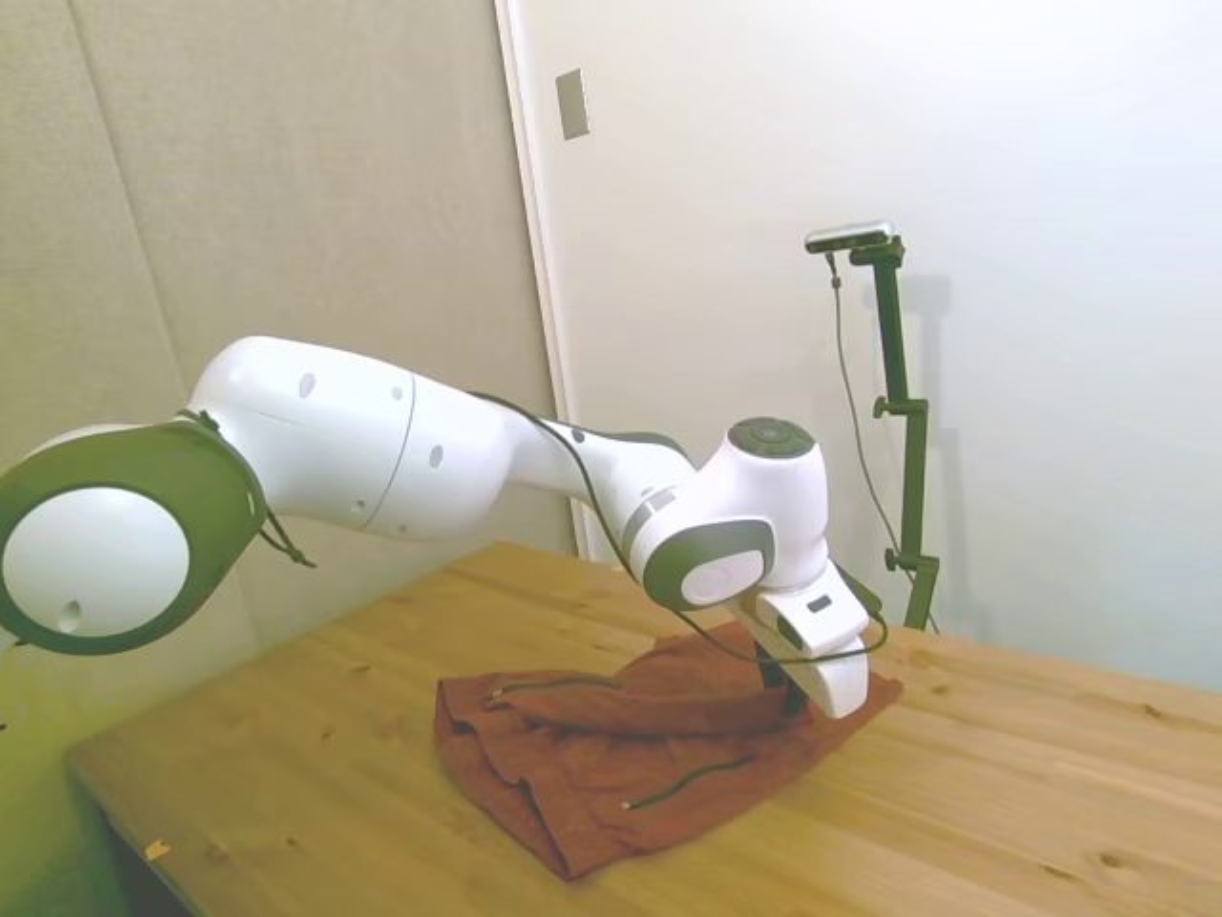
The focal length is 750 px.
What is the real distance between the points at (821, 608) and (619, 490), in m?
0.196
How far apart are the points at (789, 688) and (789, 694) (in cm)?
0.9
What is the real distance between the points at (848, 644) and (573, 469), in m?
0.275
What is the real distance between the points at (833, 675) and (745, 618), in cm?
13.8
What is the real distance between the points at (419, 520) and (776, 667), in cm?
46.4
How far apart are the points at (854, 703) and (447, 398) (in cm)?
43.6
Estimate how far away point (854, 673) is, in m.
0.629
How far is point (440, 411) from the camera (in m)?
0.453
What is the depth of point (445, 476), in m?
0.449
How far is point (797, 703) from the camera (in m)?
0.734
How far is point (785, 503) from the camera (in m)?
0.581
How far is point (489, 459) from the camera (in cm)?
46.9
